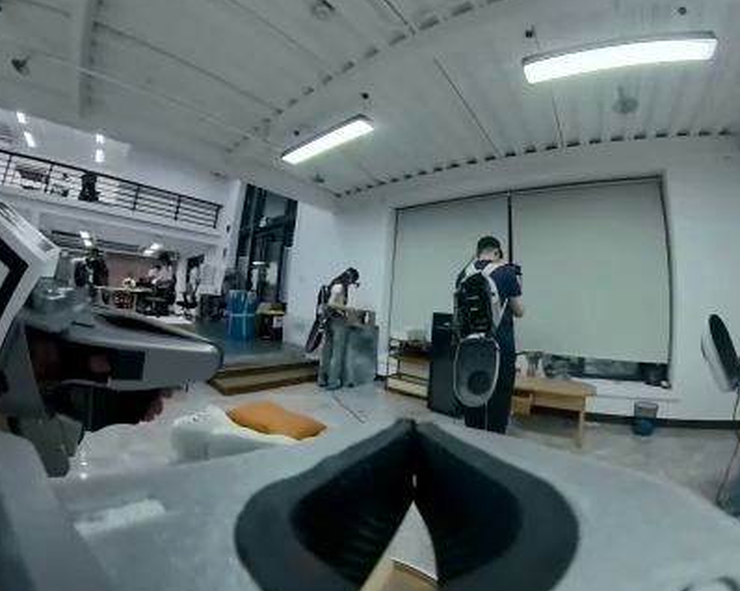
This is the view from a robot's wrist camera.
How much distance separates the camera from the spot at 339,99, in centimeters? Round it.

228 centimeters

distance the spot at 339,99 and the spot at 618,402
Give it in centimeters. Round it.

406 centimeters

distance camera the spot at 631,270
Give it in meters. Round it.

2.22 meters

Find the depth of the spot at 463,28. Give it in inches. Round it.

50 inches

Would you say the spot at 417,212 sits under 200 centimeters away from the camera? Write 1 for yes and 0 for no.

0

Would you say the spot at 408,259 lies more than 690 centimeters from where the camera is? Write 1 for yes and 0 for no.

0

